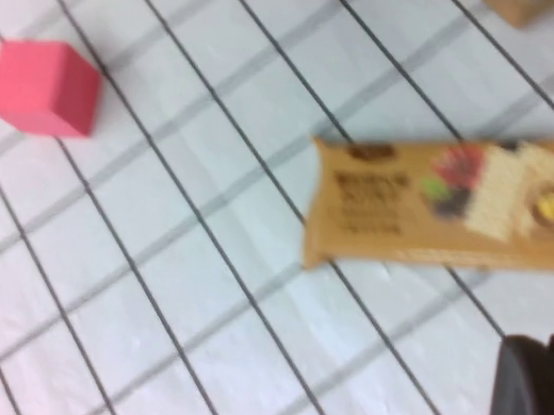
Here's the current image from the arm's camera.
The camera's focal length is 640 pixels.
camera depth of the point at (124, 241):
31.6 centimeters
the point at (200, 300) camera distance:
30.0 centimeters
camera depth of the point at (275, 119):
31.6 centimeters
distance from the point at (275, 119) to the point at (16, 206):
13.9 centimeters
the point at (507, 86) camera depth:
29.6 centimeters
